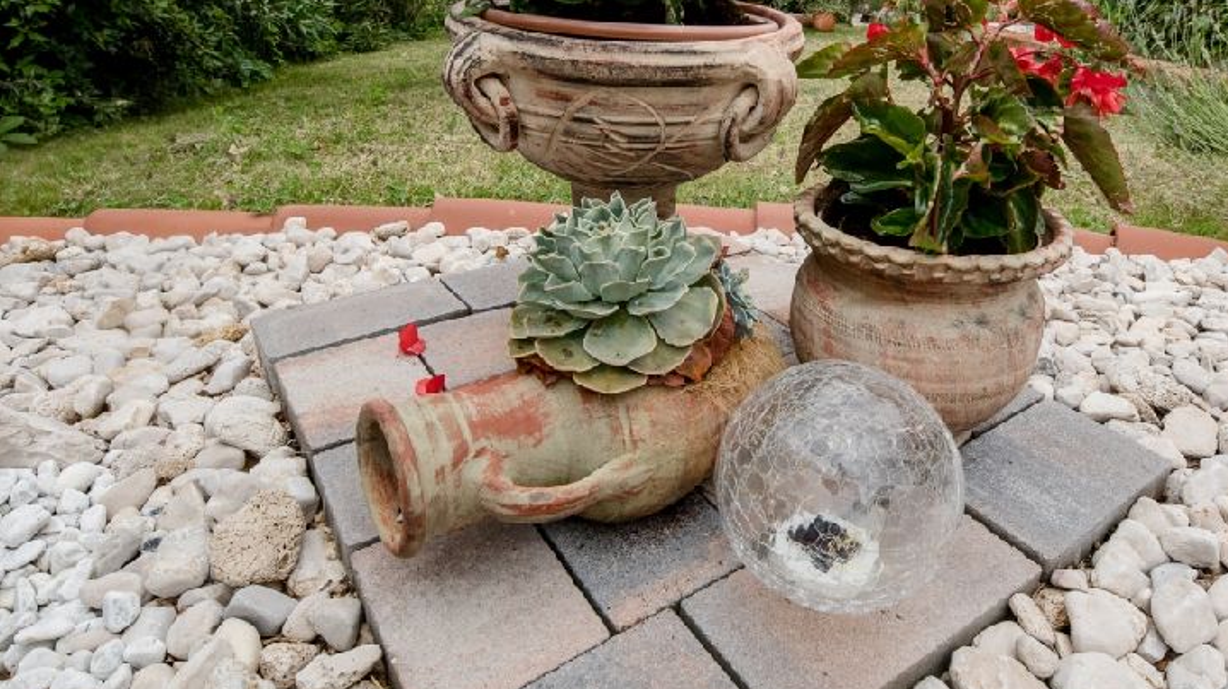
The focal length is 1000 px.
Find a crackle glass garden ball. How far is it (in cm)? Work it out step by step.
Pixel: (838, 488)
Edges: (780, 373), (897, 600)
Apparent span = sqrt((897 - 780)^2 + (600 - 373)^2) = 255 px
True span ≈ 18.9 cm
Distance from the camera = focal length * true span / apparent span = 1000 * 18.9 / 255 = 74.1 cm
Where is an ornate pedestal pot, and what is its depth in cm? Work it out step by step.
Pixel: (621, 96)
Edges: (443, 82), (794, 100)
Apparent span = sqrt((794 - 443)^2 + (100 - 82)^2) = 351 px
True span ≈ 32.2 cm
Distance from the camera = focal length * true span / apparent span = 1000 * 32.2 / 351 = 91.7 cm
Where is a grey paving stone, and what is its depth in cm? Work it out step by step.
Pixel: (854, 647)
Edges: (729, 669), (1037, 580)
Apparent span = sqrt((1037 - 729)^2 + (669 - 580)^2) = 321 px
True span ≈ 24.0 cm
Distance from the camera = focal length * true span / apparent span = 1000 * 24.0 / 321 = 74.8 cm
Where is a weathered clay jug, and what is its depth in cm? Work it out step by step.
Pixel: (548, 450)
Edges: (361, 481), (784, 365)
Apparent span = sqrt((784 - 361)^2 + (481 - 365)^2) = 439 px
True span ≈ 34.1 cm
Distance from the camera = focal length * true span / apparent span = 1000 * 34.1 / 439 = 77.7 cm
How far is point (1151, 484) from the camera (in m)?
0.935
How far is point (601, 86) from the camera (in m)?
0.890
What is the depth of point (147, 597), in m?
0.810
